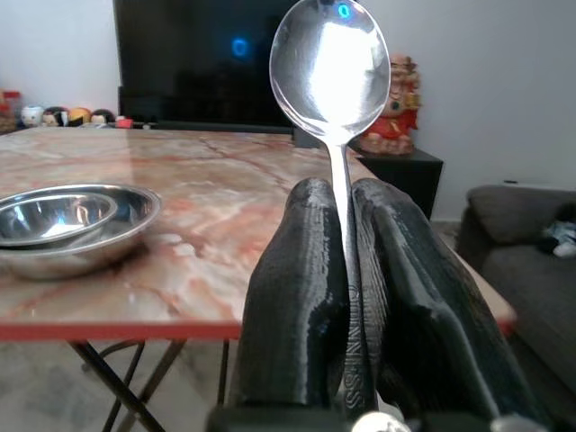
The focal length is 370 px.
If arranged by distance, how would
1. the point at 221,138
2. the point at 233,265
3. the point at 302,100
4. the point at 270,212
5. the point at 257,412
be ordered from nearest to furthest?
1. the point at 257,412
2. the point at 302,100
3. the point at 233,265
4. the point at 270,212
5. the point at 221,138

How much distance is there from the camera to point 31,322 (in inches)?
10.62

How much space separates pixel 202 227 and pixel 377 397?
15.54 inches

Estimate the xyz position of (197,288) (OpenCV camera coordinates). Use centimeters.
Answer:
(-8.0, 6.9, 32.1)

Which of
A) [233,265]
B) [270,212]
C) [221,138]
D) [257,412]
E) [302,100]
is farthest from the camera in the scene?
[221,138]

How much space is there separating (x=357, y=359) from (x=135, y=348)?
136.9 centimetres

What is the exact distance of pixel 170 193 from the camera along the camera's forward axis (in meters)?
0.55

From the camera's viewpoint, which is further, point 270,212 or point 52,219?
point 270,212

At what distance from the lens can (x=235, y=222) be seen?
459 mm

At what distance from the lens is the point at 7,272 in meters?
0.33

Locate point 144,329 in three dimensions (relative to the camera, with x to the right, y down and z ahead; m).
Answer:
(-0.110, 0.091, 0.276)

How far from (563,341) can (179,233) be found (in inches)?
36.49

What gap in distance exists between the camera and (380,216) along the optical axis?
75mm

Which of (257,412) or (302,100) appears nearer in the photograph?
(257,412)

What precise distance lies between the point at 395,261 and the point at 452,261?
1.0 cm

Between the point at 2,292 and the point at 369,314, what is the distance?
348 millimetres

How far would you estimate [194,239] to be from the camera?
41.0 centimetres

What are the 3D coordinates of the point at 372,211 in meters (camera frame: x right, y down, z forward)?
(0.018, 0.000, 0.079)

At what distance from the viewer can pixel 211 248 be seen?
391 mm

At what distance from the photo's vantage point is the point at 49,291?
30.6 centimetres

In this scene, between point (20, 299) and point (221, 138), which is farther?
point (221, 138)

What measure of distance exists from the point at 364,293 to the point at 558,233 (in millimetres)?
1257

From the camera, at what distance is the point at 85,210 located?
1.269 feet
